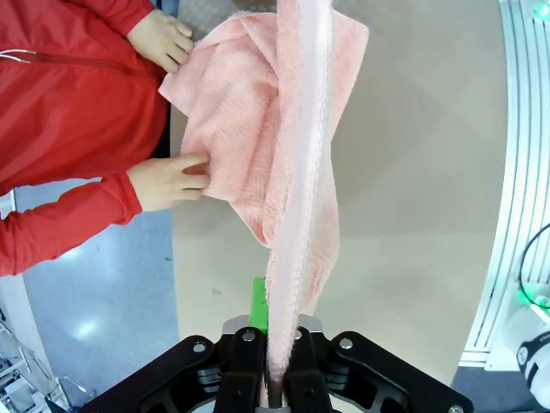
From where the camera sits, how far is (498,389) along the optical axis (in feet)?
4.37

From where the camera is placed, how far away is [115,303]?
6.543 feet

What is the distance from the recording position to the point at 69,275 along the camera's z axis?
6.988 feet

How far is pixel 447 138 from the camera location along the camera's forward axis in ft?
1.42

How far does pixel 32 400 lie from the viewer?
2.48 metres

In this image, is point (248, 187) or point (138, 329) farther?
point (138, 329)

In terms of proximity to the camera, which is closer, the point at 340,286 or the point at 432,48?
the point at 432,48

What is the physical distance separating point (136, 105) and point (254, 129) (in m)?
0.22

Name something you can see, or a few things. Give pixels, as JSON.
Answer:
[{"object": "towel", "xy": [293, 171]}]

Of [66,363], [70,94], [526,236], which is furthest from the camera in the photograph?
[66,363]

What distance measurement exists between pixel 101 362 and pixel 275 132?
273.0 centimetres

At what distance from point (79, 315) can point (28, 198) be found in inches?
43.71

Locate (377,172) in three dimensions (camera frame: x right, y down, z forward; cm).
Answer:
(16.1, -5.4, 47.8)

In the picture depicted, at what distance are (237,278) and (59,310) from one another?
8.819 ft

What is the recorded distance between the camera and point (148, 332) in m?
1.94

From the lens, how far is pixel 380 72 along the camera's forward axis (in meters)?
0.45

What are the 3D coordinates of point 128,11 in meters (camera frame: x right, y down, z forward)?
(-0.250, -0.333, 0.426)

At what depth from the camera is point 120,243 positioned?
1859 millimetres
